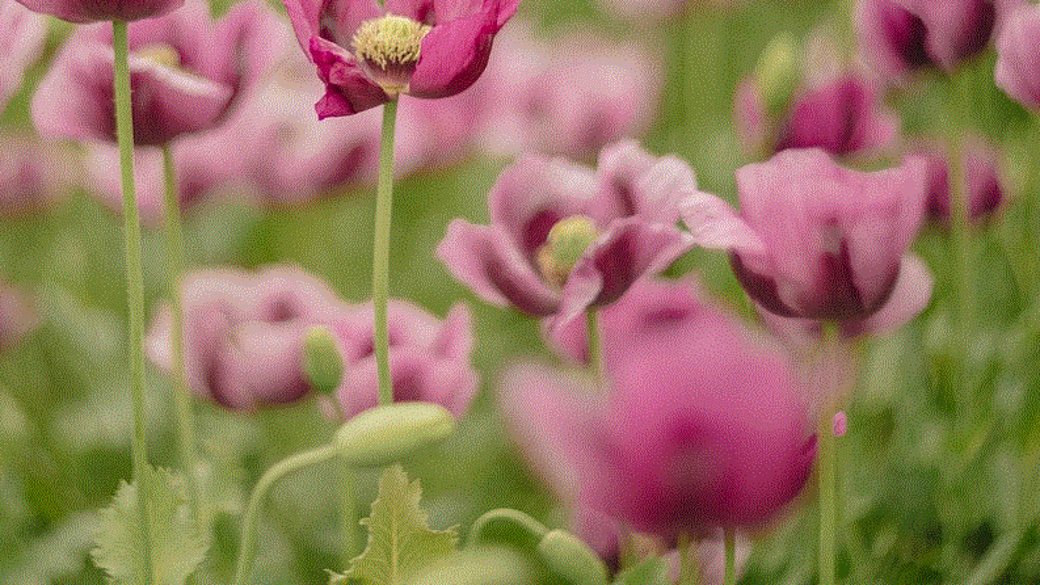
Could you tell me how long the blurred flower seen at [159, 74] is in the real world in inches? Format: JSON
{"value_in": 4.2}
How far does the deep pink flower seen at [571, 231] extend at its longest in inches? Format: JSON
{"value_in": 4.0}
